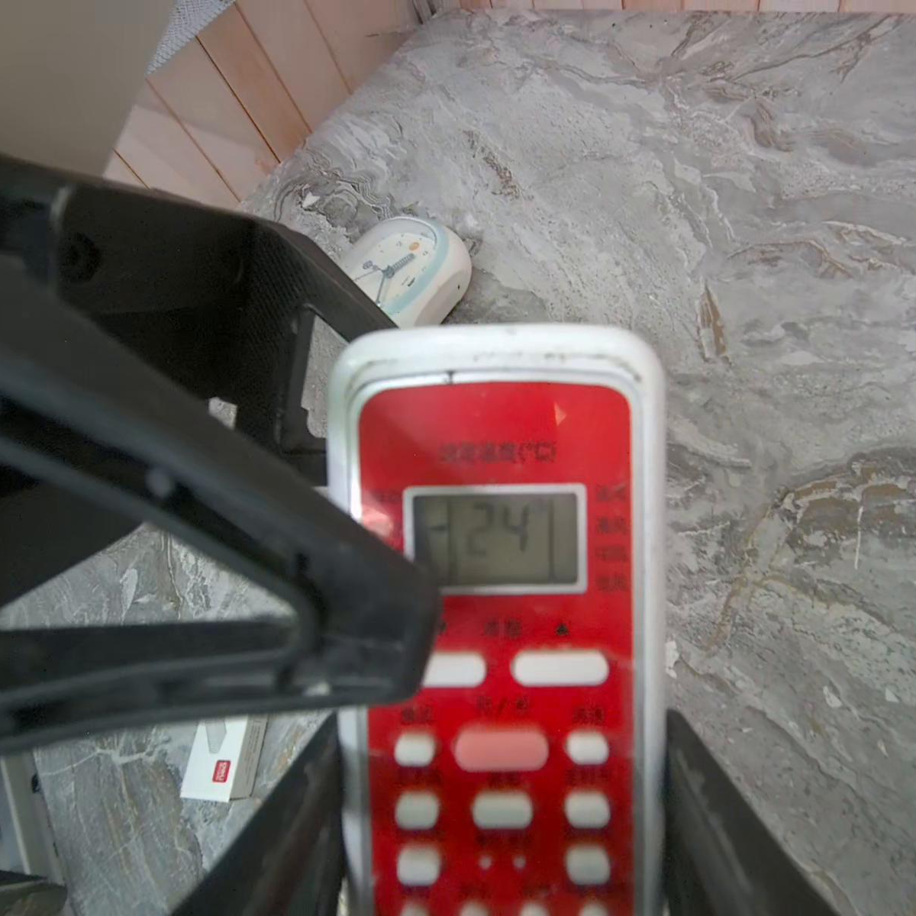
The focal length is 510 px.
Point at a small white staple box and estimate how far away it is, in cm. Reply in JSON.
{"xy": [227, 739], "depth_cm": 25.0}
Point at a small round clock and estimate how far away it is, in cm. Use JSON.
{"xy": [405, 262], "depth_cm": 35.9}
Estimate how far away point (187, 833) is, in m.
0.251
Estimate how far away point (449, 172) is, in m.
0.449
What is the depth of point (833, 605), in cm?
20.9
